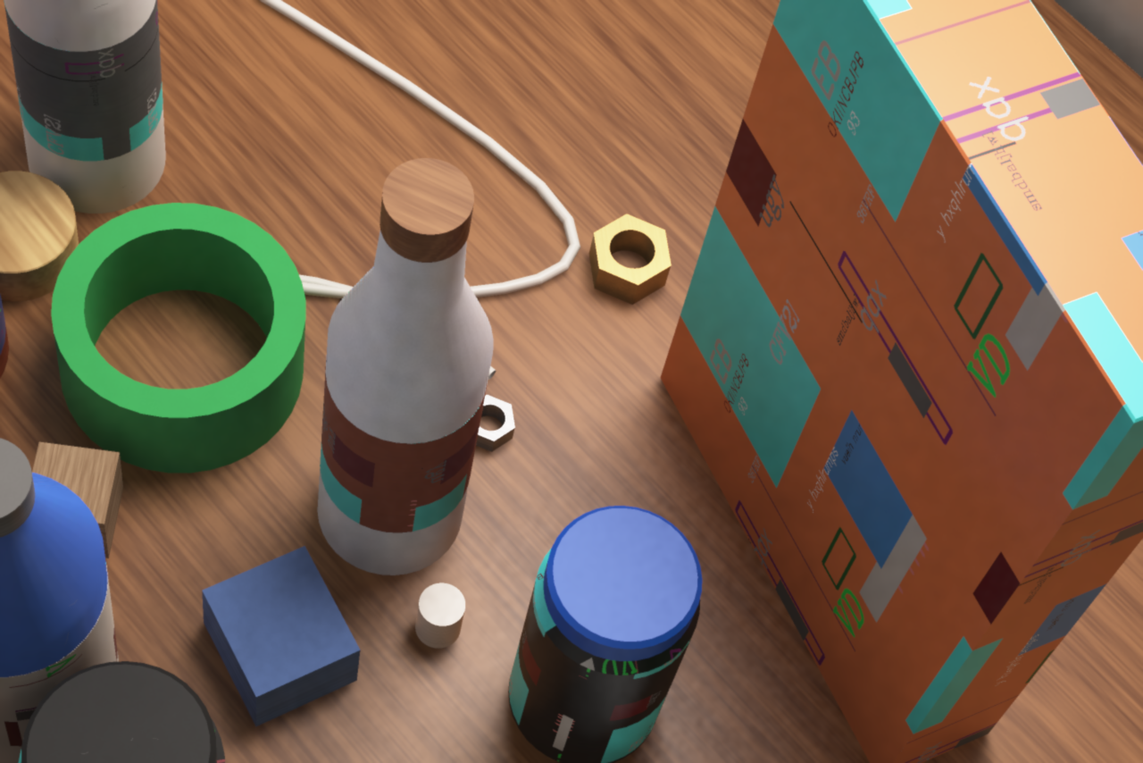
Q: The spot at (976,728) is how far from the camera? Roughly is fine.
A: 901 millimetres
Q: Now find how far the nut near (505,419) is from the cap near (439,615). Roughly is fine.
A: 101 millimetres
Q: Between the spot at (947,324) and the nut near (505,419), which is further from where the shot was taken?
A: the nut near (505,419)
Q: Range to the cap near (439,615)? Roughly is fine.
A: 892 millimetres
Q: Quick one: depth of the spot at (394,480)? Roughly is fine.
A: 849 millimetres
